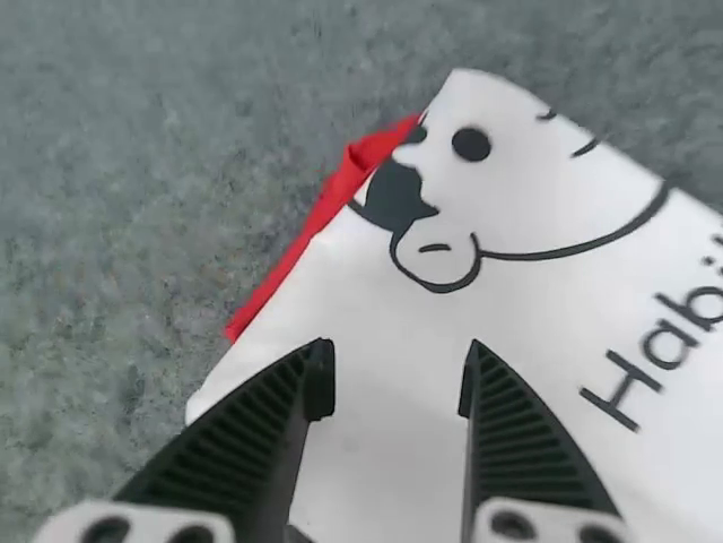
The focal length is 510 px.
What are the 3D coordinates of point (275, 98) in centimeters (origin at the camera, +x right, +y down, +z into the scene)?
(-5.1, -9.1, 27.0)

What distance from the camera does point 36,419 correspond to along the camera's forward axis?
0.767ft

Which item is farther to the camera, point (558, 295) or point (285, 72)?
point (285, 72)

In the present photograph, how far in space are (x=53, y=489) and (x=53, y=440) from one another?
0.068 ft

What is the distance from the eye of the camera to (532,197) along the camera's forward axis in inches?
9.20

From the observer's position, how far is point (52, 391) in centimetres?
23.7

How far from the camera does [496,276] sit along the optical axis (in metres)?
0.222

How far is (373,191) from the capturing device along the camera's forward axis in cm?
22.6

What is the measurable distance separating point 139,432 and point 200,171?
129 mm

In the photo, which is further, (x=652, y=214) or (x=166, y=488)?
(x=652, y=214)

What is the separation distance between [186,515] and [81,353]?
0.200m

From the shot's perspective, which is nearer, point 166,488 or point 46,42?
point 166,488

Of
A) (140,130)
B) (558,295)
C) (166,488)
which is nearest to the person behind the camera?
(166,488)

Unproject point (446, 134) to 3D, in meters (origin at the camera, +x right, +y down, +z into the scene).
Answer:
(0.035, -0.064, 0.238)

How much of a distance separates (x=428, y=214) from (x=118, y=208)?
158 mm

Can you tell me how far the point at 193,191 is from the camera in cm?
25.9

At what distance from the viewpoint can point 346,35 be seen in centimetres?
27.8

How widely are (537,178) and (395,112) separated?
0.260 ft

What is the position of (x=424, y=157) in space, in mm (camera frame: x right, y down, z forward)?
(24, -52, 233)

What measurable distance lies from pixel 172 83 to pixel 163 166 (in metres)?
0.050

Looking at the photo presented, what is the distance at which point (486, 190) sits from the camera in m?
0.232

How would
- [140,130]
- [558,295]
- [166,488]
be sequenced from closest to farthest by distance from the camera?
[166,488] → [558,295] → [140,130]

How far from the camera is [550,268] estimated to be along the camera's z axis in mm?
225
